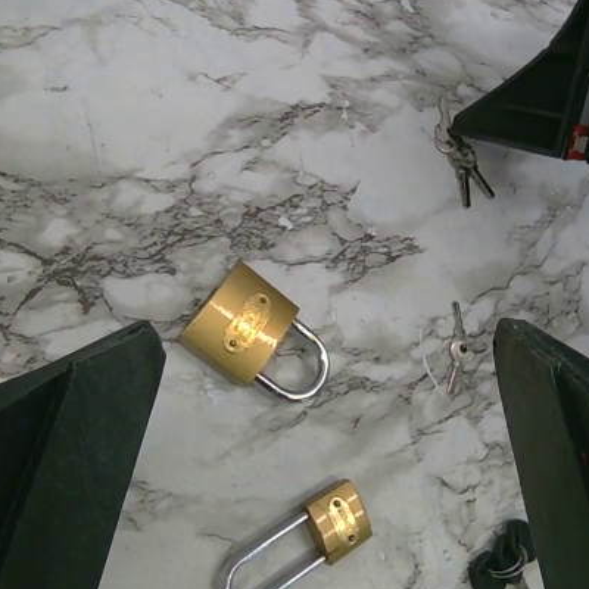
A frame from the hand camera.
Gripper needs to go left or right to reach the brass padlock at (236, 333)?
Left.

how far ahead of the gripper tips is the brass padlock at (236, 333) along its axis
About 6.4 cm.

